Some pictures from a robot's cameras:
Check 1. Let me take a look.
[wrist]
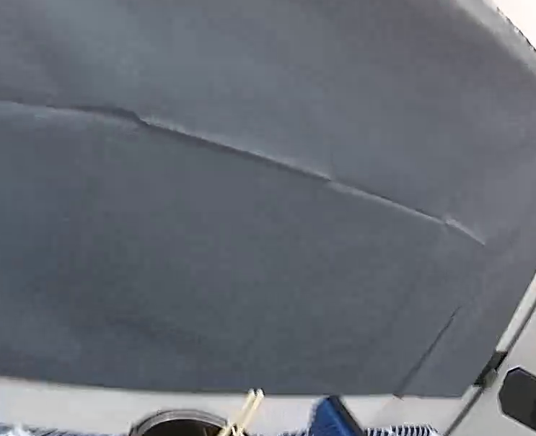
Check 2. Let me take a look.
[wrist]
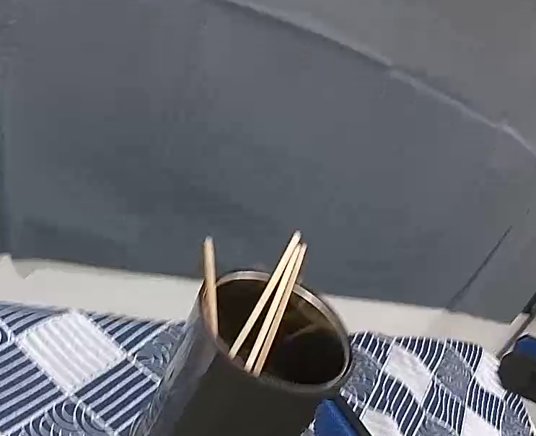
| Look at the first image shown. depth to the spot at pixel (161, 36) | 348 mm |
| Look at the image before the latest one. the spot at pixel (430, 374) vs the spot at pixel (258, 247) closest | the spot at pixel (258, 247) |
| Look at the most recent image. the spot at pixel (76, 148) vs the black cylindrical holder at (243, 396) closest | the black cylindrical holder at (243, 396) |
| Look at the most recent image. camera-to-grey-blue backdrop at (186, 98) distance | 402 mm |
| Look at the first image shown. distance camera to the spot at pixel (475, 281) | 676 mm |
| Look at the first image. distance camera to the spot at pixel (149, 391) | 496 mm |
